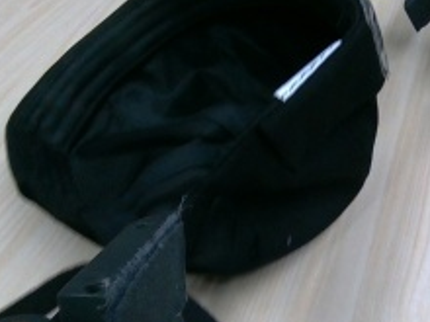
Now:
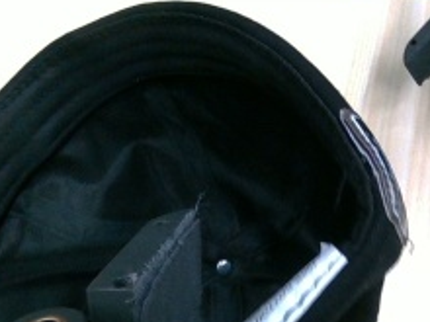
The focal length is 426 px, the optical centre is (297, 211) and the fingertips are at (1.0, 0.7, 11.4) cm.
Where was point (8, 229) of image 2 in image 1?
[102, 117]
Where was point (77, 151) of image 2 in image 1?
[156, 68]
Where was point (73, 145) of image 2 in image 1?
[154, 63]
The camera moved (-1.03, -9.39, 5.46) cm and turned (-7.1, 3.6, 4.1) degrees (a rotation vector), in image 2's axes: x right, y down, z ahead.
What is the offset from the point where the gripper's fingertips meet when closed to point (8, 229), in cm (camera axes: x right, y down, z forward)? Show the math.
Same point in image 1: (102, 117)
Lens distortion: small
With the camera's turn undone = (102, 117) rotated by (7.1, -3.6, -4.1) degrees = (52, 72)
Parallax in y = 72 - 229 = -157 px
Pixels from centre = 72 - 211 = -139 px
Depth = (focal length * move down - pixels from centre * move ahead) / parallax = (426 * (-9.39) - (-139) * 5.46) / (-157) = (-4000.14 - (-758.94)) / (-157) = -3241.2 / (-157) = 20.6 cm
Right of the camera = (x - centre x) * depth / focal length = (8 - 297) * 20.6 / 426 = -14.0 cm
Down from the camera = (y - centre y) * depth / focal length = (229 - 211) * 20.6 / 426 = 0.9 cm
From the fingertips = (right, down, depth) - fingertips = (-14.0, 0.9, 20.6) - (1.0, 0.7, 11.4) = (-15.0, 0.2, 9.2) cm
Between the fingers? no
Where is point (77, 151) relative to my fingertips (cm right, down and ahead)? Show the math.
Same point in image 1: (156, 68)
Lens distortion: small
With the camera's turn undone = (156, 68) rotated by (7.1, -3.6, -4.1) degrees = (105, 14)
Parallax in y = 14 - 151 = -137 px
Pixels from centre = 14 - 211 = -197 px
Depth = (focal length * move down - pixels from centre * move ahead) / parallax = (426 * (-9.39) - (-197) * 5.46) / (-137) = (-4000.14 - (-1075.62)) / (-137) = -2924.52 / (-137) = 21.3 cm
Right of the camera = (x - centre x) * depth / focal length = (77 - 297) * 21.3 / 426 = -11.0 cm
Down from the camera = (y - centre y) * depth / focal length = (151 - 211) * 21.3 / 426 = -3.0 cm
From the fingertips = (right, down, depth) - fingertips = (-11.0, -3.0, 21.3) - (1.0, 0.7, 11.4) = (-12.0, -3.7, 9.9) cm
Between the fingers? no
